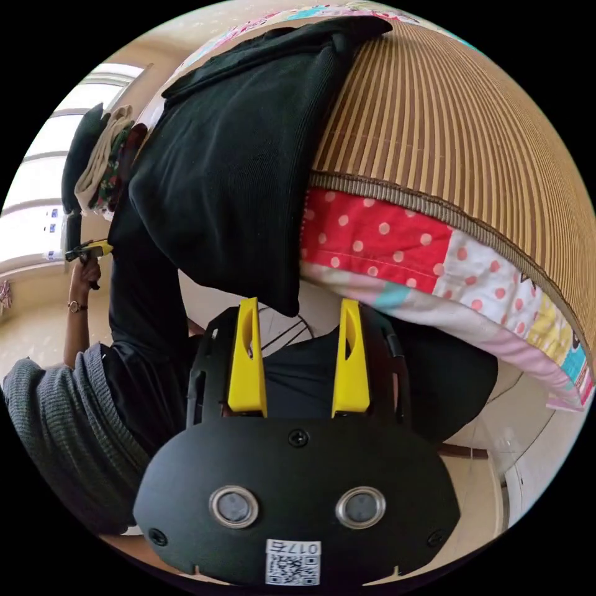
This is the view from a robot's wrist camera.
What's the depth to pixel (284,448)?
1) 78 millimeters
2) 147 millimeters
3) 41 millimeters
3

